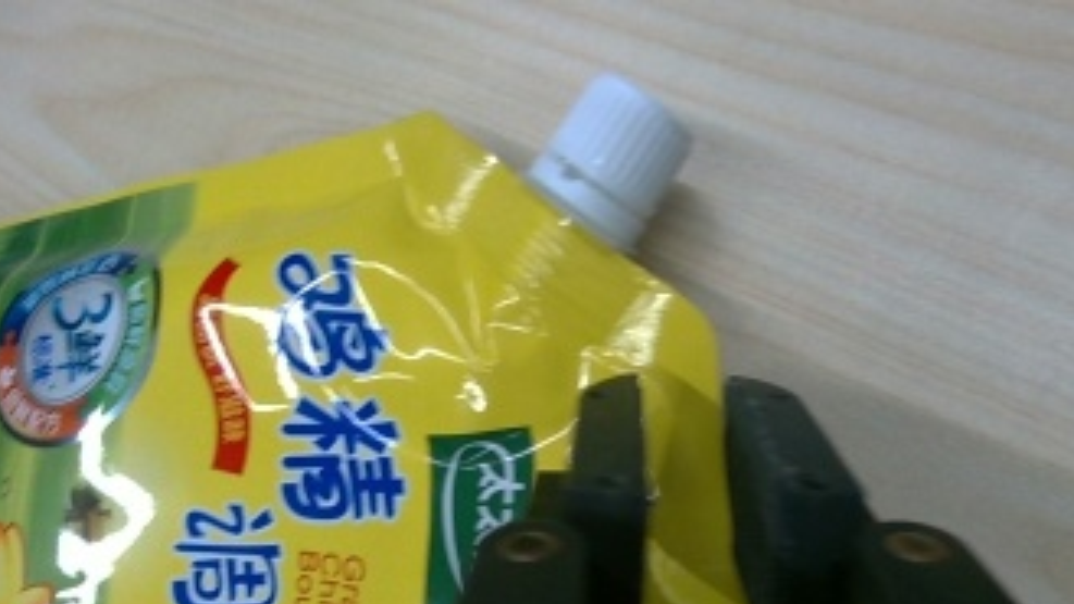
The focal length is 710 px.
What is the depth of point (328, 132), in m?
0.153
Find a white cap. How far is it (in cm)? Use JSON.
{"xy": [605, 168], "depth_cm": 11.2}
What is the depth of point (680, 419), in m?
0.095
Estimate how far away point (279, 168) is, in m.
0.136
